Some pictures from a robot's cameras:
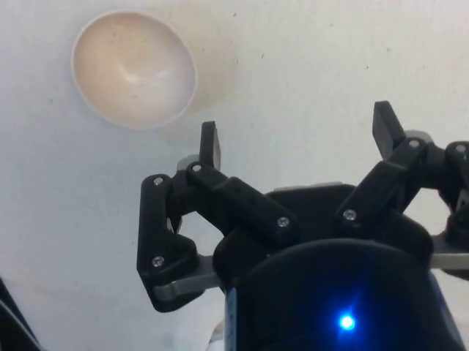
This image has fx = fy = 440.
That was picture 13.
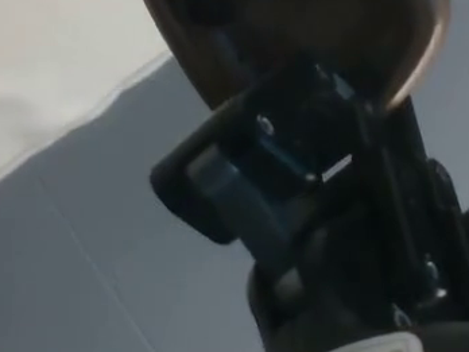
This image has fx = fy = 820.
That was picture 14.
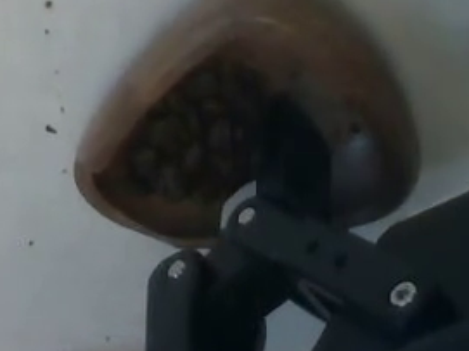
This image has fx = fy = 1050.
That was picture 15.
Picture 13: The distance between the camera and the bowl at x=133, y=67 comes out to 48.3 centimetres.
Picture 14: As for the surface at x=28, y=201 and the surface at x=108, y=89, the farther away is the surface at x=28, y=201.
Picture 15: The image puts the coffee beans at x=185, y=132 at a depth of 28.7 centimetres.
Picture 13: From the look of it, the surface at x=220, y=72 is 49.3 centimetres from the camera.
